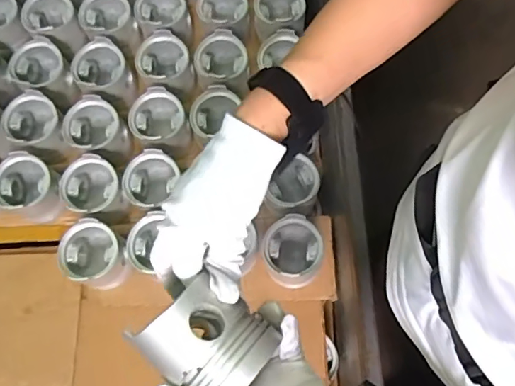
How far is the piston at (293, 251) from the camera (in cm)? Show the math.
Edges: (293, 214), (294, 288)
Real span ≈ 10.9 cm
Span in pixels = sqrt((294 - 293)^2 + (288 - 214)^2) = 74 px
Focal length ≈ 500 px
Distance = focal length * real span / span in pixels = 500 * 10.9 / 74 = 73.6 cm
